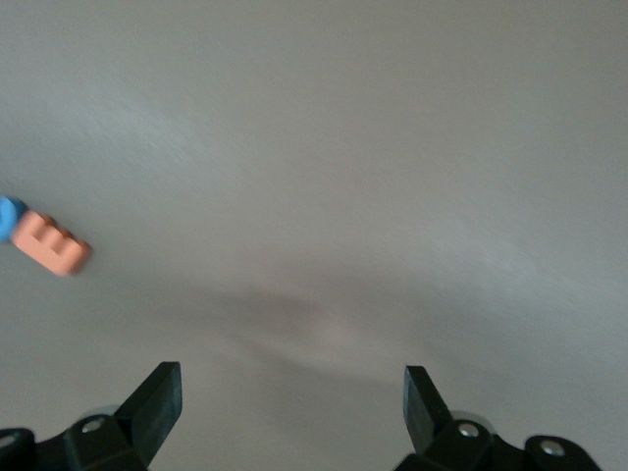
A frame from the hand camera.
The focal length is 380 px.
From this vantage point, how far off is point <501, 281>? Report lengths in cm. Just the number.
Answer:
22.1
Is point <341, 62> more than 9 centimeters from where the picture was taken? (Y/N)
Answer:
Y
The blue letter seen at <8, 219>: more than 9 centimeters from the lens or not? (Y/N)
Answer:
Y
